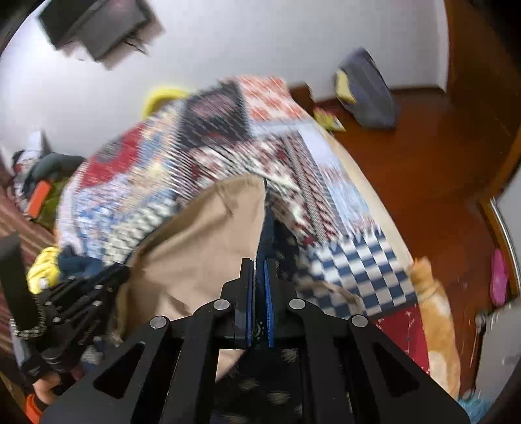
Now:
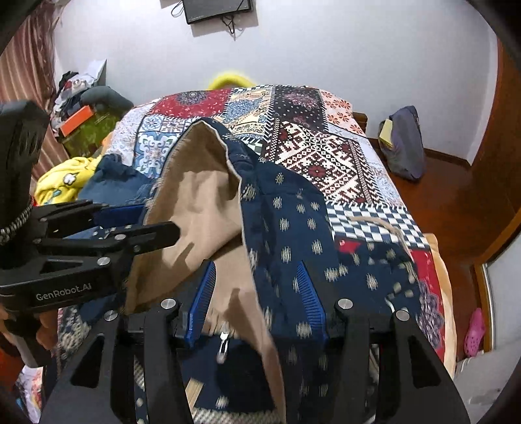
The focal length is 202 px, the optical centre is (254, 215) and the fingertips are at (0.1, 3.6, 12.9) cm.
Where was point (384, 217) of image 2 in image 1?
[344, 262]
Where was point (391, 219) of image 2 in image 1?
[354, 263]
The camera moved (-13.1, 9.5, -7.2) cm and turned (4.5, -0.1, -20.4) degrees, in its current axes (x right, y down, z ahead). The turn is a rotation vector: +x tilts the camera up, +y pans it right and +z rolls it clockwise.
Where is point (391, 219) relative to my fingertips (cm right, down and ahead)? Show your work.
Match in image 1: (354, 263)
Lens distortion: too large to triangulate
Depth ≈ 25.8 cm
Right of the camera ≈ 21.1 cm
Down from the camera ≈ 0.6 cm
Offset = (right, down, depth) − fingertips = (21.1, 0.6, 25.8) − (0.1, 3.6, 12.9) = (21.0, -3.0, 12.9) cm
Between the fingers? no
